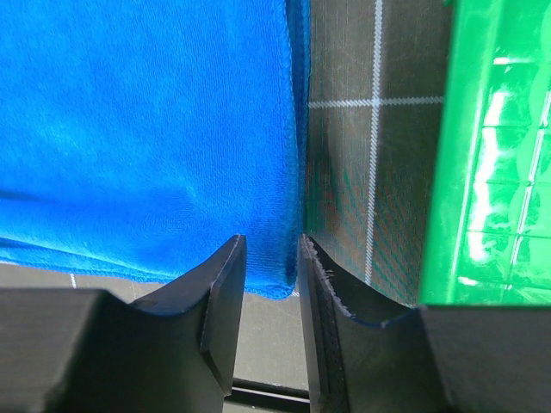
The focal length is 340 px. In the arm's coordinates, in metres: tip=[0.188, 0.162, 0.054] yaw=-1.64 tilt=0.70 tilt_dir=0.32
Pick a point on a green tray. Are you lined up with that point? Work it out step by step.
Green tray: at (488, 238)
Going straight down, the gripper lands at: (286, 230)
Gap right in the picture ≈ 0.096 m
Gap up in the picture ≈ 0.001 m
Picture right, in the arm's axes = (cos(yaw), sin(yaw)) = (cos(-1.64), sin(-1.64)) = (-0.069, -0.998)
Picture up, in the arm's axes = (-sin(yaw), cos(yaw)) = (0.998, -0.069)
Move = gap right × picture right + gap up × picture up = 0.096 × (-0.069, -0.998) + 0.001 × (0.998, -0.069) = (-0.006, -0.096) m
Goal = tip + move = (0.188, 0.162) + (-0.006, -0.096) = (0.182, 0.066) m
Distance to move = √((-0.006)² + (-0.096)²) = 0.096 m
Lined up (within 0.02 m)? 0.096 ≥ 0.02, so no
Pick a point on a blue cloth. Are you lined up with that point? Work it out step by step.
Blue cloth: at (153, 114)
Going straight down, the gripper lands at: (286, 230)
Gap right in the picture ≈ -0.077 m
Gap up in the picture ≈ 0.059 m
Picture right, in the arm's axes = (cos(yaw), sin(yaw)) = (cos(-1.64), sin(-1.64)) = (-0.069, -0.998)
Picture up, in the arm's axes = (-sin(yaw), cos(yaw)) = (0.998, -0.069)
Move = gap right × picture right + gap up × picture up = -0.077 × (-0.069, -0.998) + 0.059 × (0.998, -0.069) = (0.064, 0.073) m
Goal = tip + move = (0.188, 0.162) + (0.064, 0.073) = (0.252, 0.235) m
Distance to move = √(0.064² + 0.073²) = 0.097 m
Lined up (within 0.02 m)? 0.097 ≥ 0.02, so no
